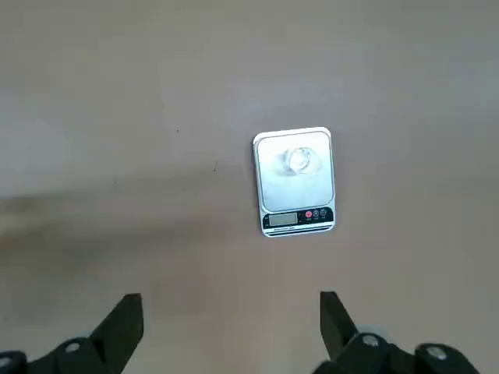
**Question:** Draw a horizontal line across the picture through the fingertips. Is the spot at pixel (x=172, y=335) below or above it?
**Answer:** Below.

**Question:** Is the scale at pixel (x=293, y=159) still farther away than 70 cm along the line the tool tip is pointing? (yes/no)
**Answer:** No.

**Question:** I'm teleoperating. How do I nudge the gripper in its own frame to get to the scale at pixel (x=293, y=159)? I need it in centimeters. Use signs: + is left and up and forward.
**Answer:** [-8.6, 6.1, 40.8]

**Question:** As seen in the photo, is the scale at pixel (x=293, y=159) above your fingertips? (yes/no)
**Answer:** Yes.

